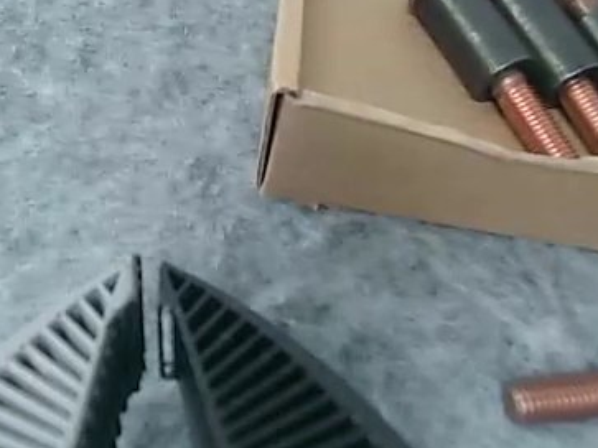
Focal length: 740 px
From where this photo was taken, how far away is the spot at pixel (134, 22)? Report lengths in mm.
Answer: About 218 millimeters from the camera.
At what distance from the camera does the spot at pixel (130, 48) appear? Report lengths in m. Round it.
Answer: It's 0.21 meters away.
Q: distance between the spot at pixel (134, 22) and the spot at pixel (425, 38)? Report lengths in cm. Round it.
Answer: About 9 centimeters.
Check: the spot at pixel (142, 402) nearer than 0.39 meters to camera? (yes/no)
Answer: Yes
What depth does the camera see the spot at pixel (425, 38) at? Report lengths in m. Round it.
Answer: Close to 0.23 meters.
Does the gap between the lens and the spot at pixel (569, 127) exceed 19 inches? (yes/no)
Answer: No
